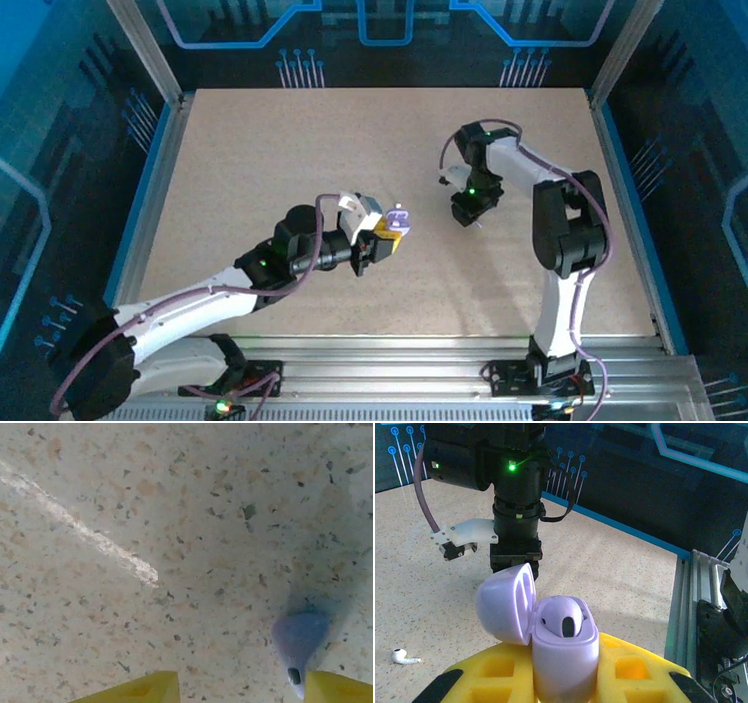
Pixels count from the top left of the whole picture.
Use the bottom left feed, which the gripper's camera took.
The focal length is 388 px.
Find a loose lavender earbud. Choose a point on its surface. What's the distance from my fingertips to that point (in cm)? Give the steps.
Where the fingertips would meet: pixel (239, 687), depth ≈ 9.3 cm
Loose lavender earbud: pixel (299, 641), depth ≈ 10.8 cm
Forward = object depth − fingertip depth = 10.8 − 9.3 = 1.5 cm
Right of the fingertips ≈ 1.7 cm
Down from the fingertips ≈ -0.8 cm
Total distance = √(forward² + right² + down²) = √(1.5² + 1.7² + (-0.8)²) = 2.4 cm
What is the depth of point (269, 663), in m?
0.12
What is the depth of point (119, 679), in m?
0.13
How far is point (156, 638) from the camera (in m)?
0.12
